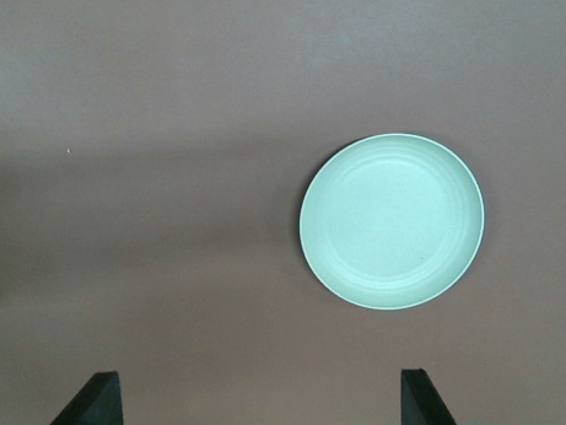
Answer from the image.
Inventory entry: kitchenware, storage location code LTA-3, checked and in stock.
(1) Please compute the straight-line distance between pixel x=438, y=337 and the mint green plate at pixel x=392, y=221. Give it in cm.
Solution: 17.9 centimetres
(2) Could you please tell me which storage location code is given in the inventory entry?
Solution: LTA-3
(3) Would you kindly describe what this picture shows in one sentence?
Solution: A round, pale mint green plate rests on a plain greyish-brown surface, with two dark gripper fingers visible at the bottom edge.
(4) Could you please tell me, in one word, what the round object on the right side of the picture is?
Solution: Plate
